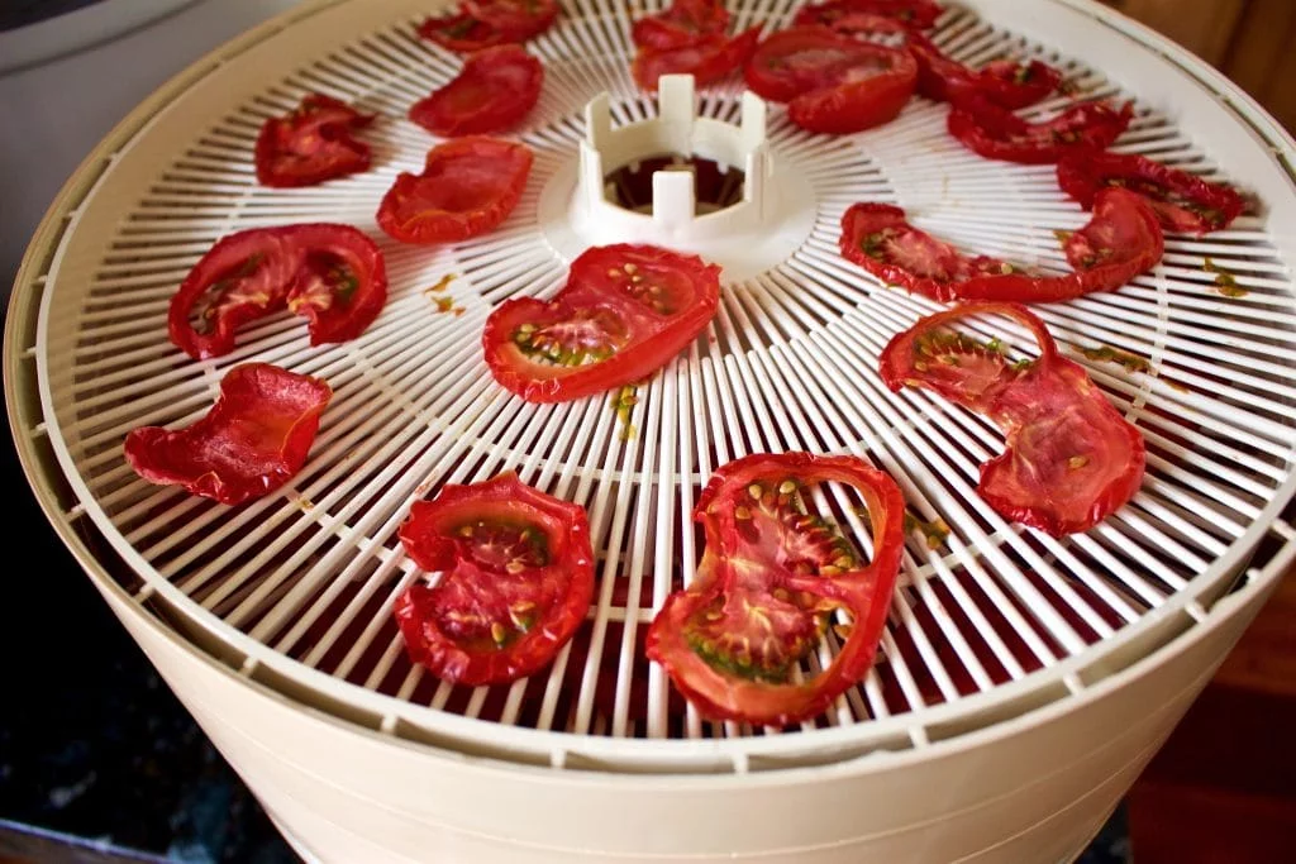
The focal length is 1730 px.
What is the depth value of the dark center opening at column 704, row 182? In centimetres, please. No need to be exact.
51 centimetres

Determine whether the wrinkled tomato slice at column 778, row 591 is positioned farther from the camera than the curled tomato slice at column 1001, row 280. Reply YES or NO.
NO

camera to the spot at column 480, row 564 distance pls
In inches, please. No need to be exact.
15 inches

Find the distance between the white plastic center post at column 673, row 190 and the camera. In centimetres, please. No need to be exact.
44 centimetres

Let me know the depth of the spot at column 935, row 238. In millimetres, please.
450 millimetres

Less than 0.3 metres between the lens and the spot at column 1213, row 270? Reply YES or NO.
NO

